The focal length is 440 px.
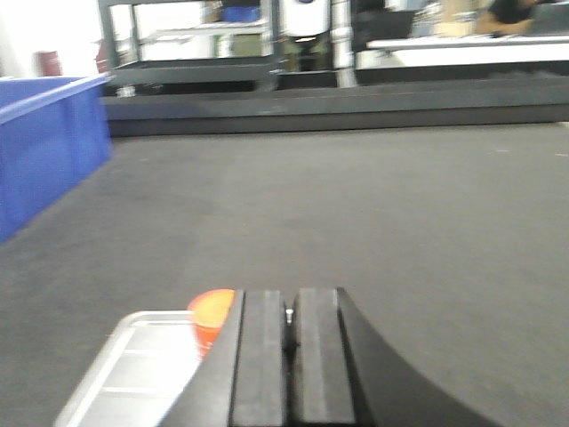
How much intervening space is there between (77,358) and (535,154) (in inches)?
31.86

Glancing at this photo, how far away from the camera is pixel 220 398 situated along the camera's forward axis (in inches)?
2.89

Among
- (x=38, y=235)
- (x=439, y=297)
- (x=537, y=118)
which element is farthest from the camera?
(x=537, y=118)

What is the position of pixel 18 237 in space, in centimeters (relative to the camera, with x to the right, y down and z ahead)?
(-37.0, 5.4, 62.2)

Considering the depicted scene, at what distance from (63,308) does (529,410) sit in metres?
0.443

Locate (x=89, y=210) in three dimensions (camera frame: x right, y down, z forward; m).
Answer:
(-0.305, 0.018, 0.698)

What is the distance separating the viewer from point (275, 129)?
1048 millimetres

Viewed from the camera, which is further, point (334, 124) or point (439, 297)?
point (334, 124)

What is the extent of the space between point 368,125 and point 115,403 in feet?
2.698

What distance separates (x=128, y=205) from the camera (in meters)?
0.710

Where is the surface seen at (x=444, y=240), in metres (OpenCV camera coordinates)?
(0.204, 0.053, 0.565)

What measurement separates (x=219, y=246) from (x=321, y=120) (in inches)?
21.57

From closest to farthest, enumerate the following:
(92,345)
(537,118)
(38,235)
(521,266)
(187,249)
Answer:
1. (92,345)
2. (521,266)
3. (187,249)
4. (38,235)
5. (537,118)

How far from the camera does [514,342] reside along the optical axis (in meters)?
0.398

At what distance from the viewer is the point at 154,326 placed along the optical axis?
0.439 m

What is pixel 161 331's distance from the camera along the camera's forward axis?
1.417ft

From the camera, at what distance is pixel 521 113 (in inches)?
39.06

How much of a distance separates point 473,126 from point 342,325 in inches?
40.24

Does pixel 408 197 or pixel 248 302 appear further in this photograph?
pixel 408 197

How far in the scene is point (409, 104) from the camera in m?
1.008

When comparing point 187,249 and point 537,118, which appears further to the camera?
point 537,118

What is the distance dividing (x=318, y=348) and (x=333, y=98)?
0.972 metres

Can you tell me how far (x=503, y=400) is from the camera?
343mm
